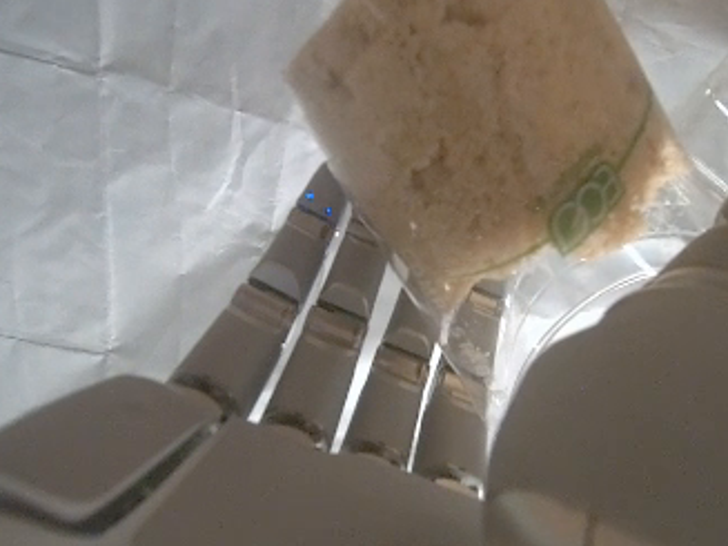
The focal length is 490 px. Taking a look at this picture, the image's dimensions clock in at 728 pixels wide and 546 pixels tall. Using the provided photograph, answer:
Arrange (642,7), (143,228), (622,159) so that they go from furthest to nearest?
(143,228), (642,7), (622,159)

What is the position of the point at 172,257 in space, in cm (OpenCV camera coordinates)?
(-22.3, -1.3, 61.2)

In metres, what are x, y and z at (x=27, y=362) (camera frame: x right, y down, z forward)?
(-0.429, 0.110, 0.665)

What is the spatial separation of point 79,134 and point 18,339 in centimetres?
26.5

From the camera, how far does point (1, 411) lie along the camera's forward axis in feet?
2.264

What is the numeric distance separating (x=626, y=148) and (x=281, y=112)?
0.493 m

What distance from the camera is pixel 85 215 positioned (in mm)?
595

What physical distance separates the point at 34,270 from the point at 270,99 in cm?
34.1

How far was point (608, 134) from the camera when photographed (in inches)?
3.67

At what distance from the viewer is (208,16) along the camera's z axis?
0.529 m

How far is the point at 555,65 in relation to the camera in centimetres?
9.1

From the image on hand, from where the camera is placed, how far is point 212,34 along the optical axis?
53.3 cm

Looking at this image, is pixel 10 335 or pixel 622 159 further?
pixel 10 335

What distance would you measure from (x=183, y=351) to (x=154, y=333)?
1.57 inches

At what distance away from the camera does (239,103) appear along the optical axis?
550 mm

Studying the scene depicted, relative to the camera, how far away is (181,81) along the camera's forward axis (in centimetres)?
54.5

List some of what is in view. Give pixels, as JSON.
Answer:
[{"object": "sugar cup", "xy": [481, 105]}]
